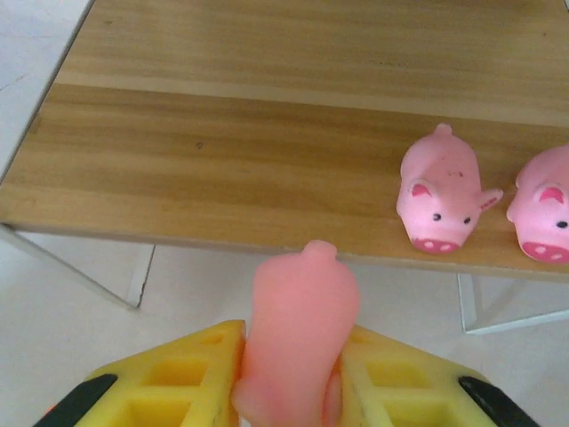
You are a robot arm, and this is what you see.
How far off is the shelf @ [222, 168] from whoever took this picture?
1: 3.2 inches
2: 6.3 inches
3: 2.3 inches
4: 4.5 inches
2
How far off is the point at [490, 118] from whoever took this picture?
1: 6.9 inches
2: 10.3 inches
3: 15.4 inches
1
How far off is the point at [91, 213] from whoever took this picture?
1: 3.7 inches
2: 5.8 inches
2
